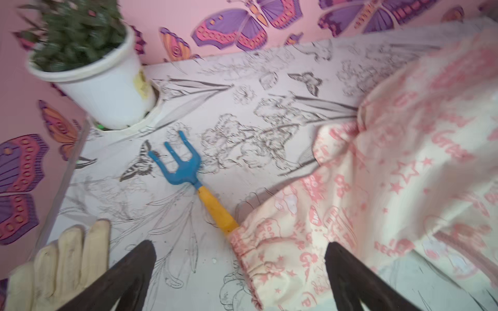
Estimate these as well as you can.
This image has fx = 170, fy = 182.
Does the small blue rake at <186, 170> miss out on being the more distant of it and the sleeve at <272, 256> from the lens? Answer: No
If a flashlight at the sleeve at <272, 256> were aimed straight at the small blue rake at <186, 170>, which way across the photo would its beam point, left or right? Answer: Left
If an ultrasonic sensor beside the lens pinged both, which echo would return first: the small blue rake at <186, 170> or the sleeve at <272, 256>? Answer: The sleeve
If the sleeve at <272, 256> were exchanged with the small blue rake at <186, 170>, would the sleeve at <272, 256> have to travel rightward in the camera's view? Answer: No
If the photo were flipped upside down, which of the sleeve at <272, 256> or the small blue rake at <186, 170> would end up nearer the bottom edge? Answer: The small blue rake
